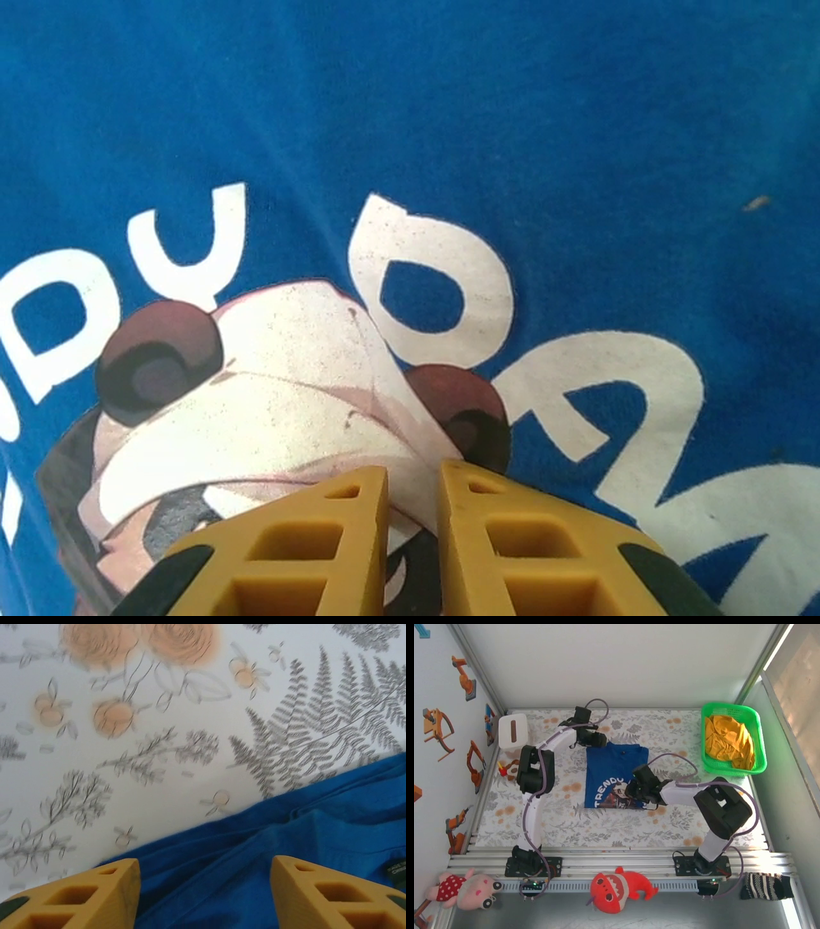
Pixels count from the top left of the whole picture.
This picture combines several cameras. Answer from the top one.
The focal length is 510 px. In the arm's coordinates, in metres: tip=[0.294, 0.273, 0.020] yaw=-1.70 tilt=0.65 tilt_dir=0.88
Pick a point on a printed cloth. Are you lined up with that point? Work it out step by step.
Printed cloth: pixel (577, 129)
Going straight down, the gripper lands at: (422, 485)
Offset right in the image ≈ 0.026 m
Offset up in the image ≈ 0.063 m
Image right, in the arm's axes = (cos(yaw), sin(yaw)) = (cos(-1.70), sin(-1.70)) = (-0.129, -0.992)
Image up, in the arm's axes = (-sin(yaw), cos(yaw)) = (0.992, -0.129)
Move = offset right · image right + offset up · image up = 0.026 · (-0.129, -0.992) + 0.063 · (0.992, -0.129) = (0.059, -0.034) m
Target = tip + move = (0.294, 0.273) + (0.059, -0.034) = (0.353, 0.239) m
Distance to move = √(0.059² + (-0.034)²) = 0.068 m
Lined up (within 0.02 m)? 0.068 ≥ 0.02, so no
